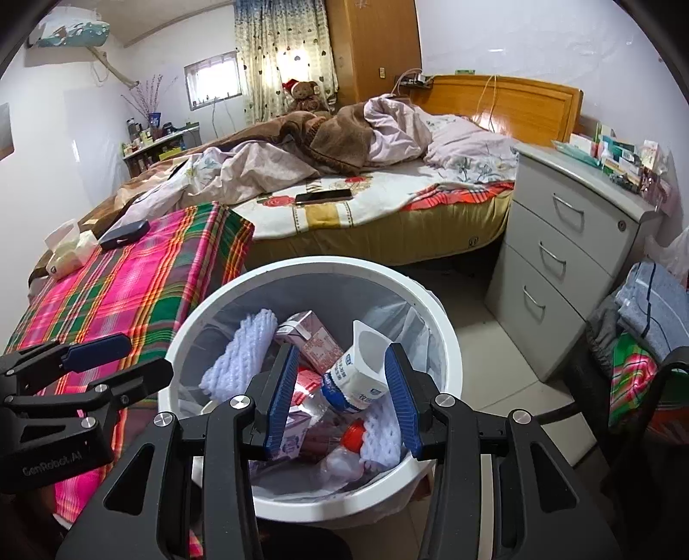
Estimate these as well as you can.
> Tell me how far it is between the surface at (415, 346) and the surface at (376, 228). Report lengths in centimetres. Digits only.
45.9
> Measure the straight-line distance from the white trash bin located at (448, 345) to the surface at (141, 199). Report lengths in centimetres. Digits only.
84.0
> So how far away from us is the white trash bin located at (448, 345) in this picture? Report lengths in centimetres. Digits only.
17.9
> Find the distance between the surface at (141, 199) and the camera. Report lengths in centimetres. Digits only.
59.8
